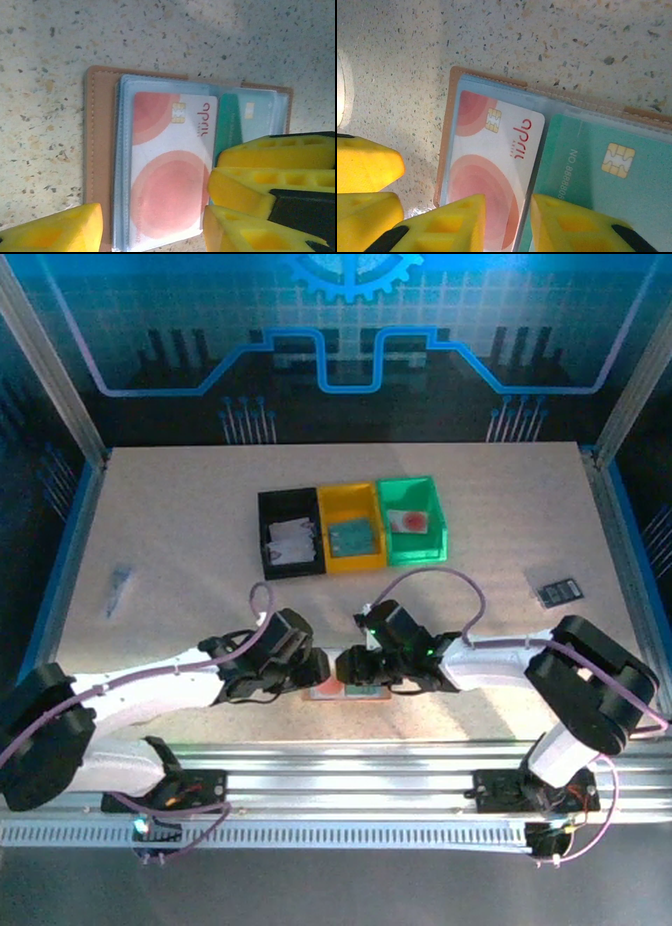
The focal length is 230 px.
How far does the green credit card seen at [242, 119] sit from the gripper fingertips?
9.3cm

How far is the fingertip position from the card holder seen at [100, 139]?
4.8cm

